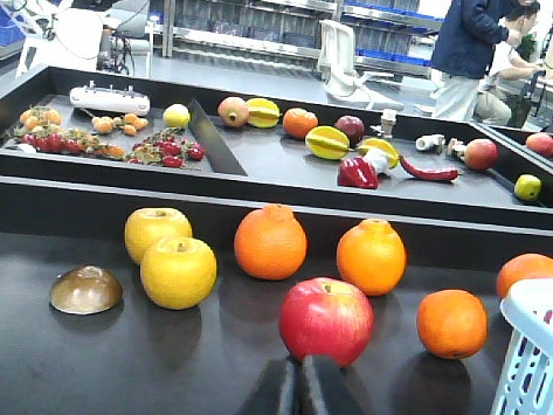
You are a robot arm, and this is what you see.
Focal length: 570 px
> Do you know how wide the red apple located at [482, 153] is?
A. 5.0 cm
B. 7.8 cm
B
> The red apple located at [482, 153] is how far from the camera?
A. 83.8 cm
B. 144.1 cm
B
